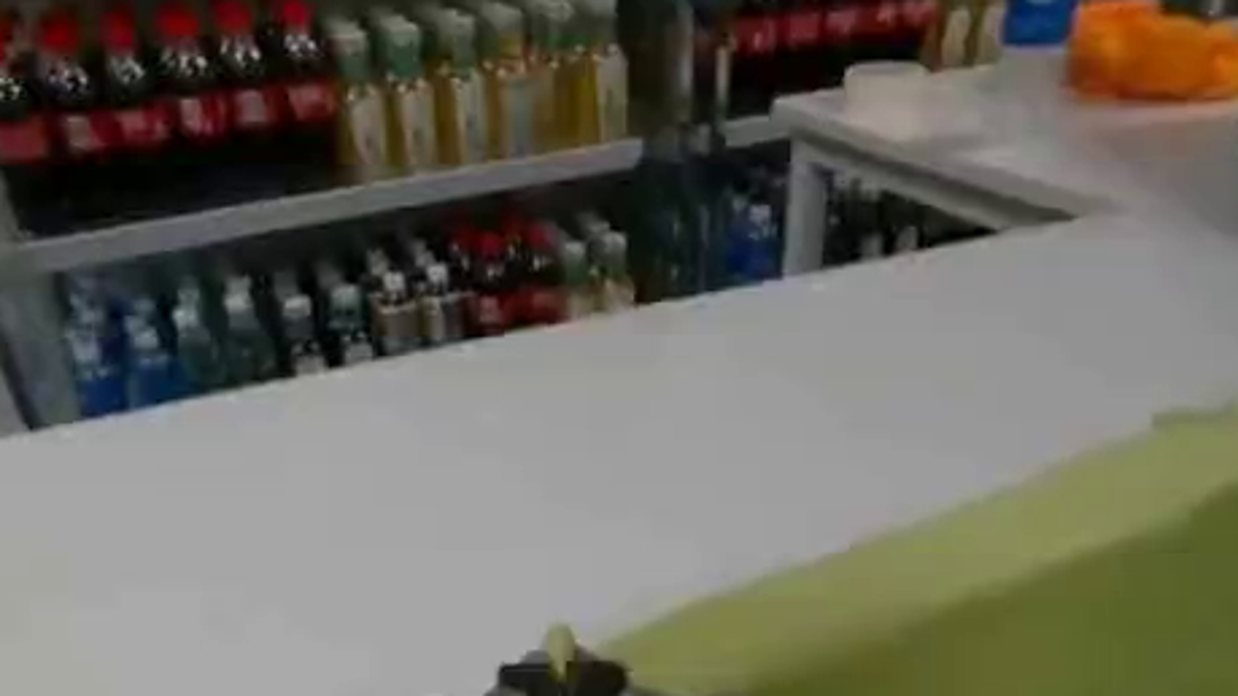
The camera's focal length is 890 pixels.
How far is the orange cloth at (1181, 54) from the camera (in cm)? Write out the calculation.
True span ≈ 9.1 cm
Edge pixels: (1181, 17), (1181, 98)
Span in the image = 98 − 17 = 81 px
Distance from the camera = focal length × true span ÷ span in the image = 890 × 9.1 ÷ 81 = 100.0 cm
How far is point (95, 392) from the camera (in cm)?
122.1
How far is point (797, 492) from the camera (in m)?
0.433
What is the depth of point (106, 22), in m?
1.131
